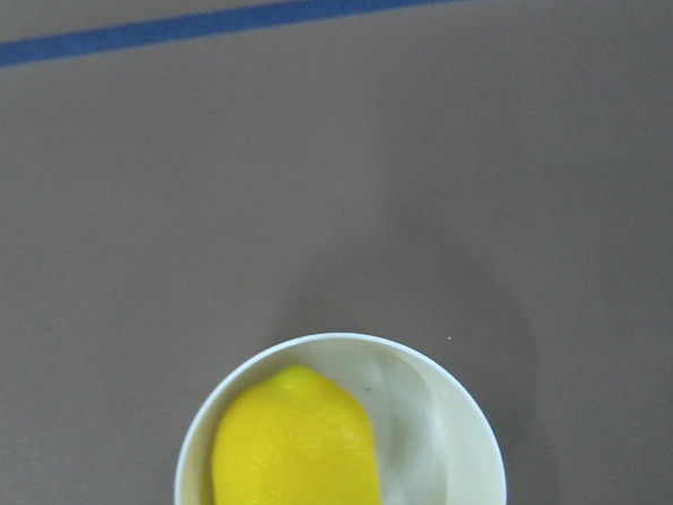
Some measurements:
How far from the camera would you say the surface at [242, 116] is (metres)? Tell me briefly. Measured from the camera, the surface at [242, 116] is 0.228 metres away.
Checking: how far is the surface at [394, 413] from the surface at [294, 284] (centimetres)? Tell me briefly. The Euclidean distance from the surface at [394, 413] to the surface at [294, 284] measures 7.0 centimetres.
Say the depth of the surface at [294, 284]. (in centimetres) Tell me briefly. Along the camera's viewing axis, the surface at [294, 284] is 23.3 centimetres out.
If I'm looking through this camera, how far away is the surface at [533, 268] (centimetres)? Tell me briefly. From where the picture was taken, the surface at [533, 268] is about 23.8 centimetres away.
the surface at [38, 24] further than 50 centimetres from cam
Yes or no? no
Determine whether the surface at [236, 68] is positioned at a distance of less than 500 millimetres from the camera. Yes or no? yes
